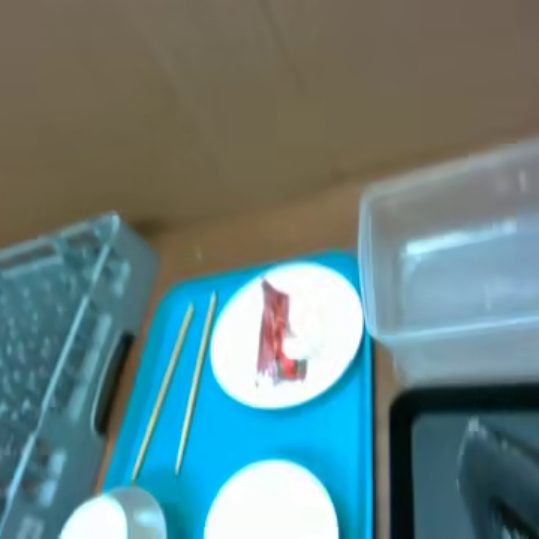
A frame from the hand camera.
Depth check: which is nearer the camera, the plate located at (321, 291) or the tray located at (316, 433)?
The closer one is the tray.

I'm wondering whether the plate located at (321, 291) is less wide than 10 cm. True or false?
false

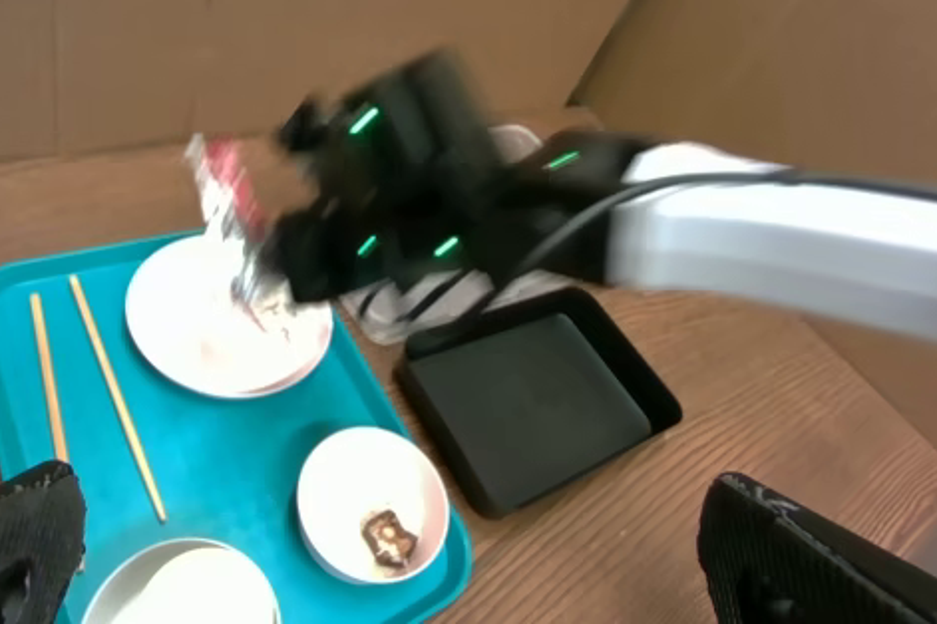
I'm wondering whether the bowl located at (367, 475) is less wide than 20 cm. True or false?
true

